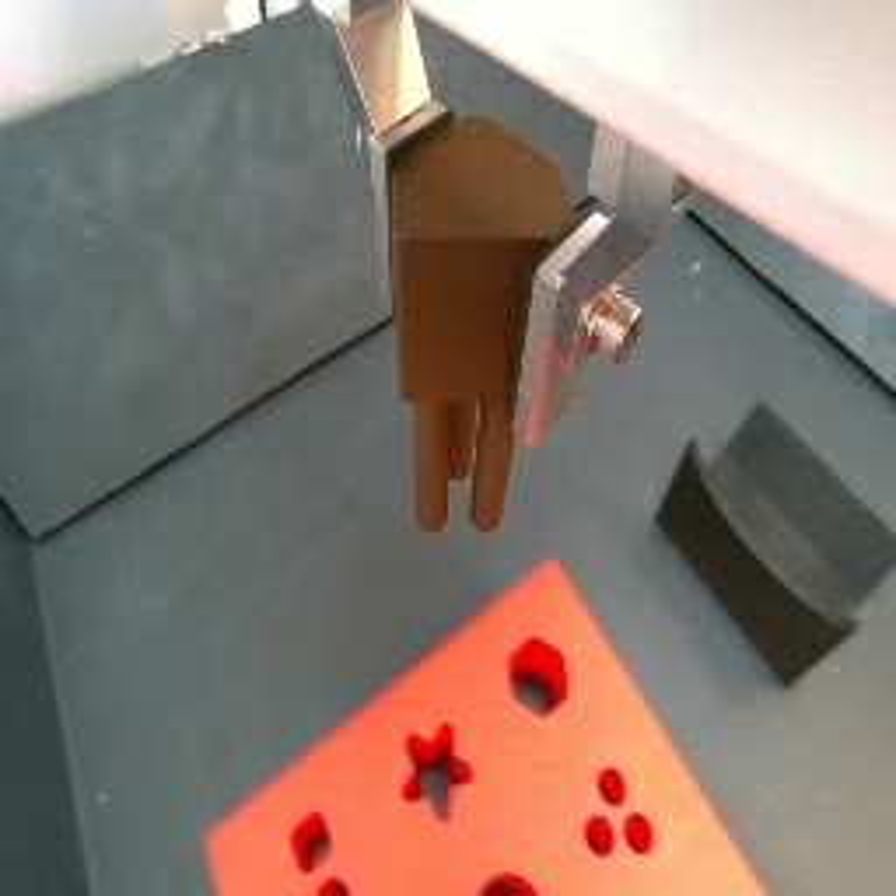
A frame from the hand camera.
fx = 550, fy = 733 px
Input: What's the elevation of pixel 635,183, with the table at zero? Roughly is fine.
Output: 302 millimetres
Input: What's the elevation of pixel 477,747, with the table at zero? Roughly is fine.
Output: 49 millimetres
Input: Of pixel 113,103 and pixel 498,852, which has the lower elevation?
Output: pixel 498,852
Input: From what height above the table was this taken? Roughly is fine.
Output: 362 millimetres
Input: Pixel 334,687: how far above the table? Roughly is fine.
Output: 0 millimetres
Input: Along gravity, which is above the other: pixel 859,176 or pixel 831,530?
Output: pixel 859,176
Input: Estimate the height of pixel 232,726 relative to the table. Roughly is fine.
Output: 0 millimetres
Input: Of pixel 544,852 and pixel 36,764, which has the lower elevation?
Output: pixel 36,764
